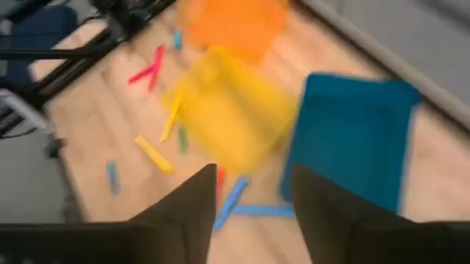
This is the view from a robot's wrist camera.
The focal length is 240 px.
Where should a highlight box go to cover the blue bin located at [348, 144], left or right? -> right
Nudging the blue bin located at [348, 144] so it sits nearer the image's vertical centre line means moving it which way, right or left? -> left
